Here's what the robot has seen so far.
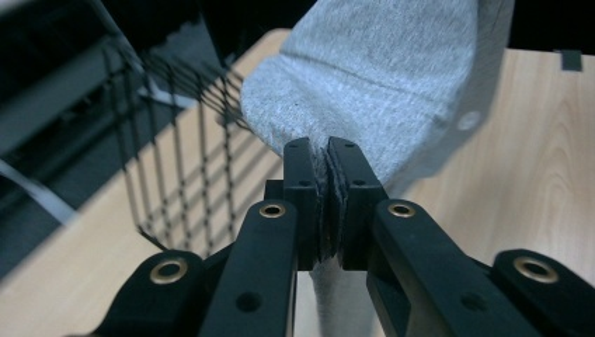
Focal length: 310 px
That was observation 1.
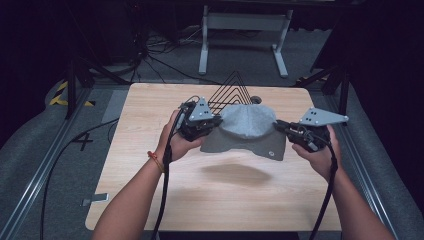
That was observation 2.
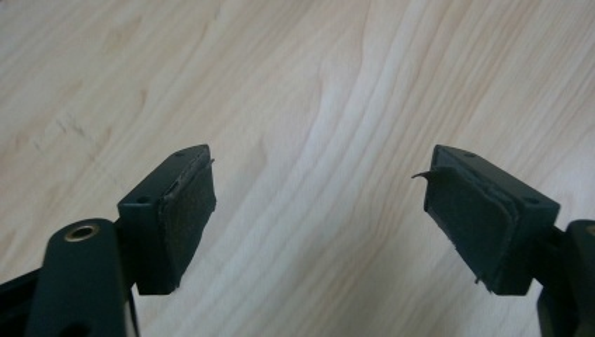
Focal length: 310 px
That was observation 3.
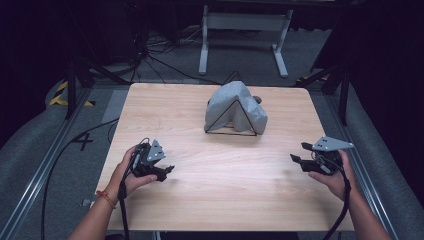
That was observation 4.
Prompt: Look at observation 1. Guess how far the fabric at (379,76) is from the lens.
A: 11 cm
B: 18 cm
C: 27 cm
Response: B: 18 cm

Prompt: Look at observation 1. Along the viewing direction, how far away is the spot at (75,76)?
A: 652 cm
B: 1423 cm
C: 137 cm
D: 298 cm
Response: C: 137 cm

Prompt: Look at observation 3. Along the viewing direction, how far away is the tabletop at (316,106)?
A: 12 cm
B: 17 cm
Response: B: 17 cm

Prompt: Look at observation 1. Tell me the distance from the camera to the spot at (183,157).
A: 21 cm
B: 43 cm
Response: B: 43 cm

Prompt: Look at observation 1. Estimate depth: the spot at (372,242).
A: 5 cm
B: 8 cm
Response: B: 8 cm

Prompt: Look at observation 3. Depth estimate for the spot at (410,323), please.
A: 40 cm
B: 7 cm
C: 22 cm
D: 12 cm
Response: D: 12 cm

